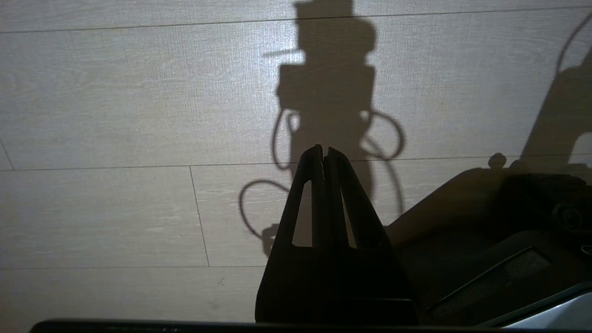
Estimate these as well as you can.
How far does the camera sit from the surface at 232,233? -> Roughly 51.7 cm from the viewpoint.
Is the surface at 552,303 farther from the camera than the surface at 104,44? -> no
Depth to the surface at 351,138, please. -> 44.9 cm, roughly.
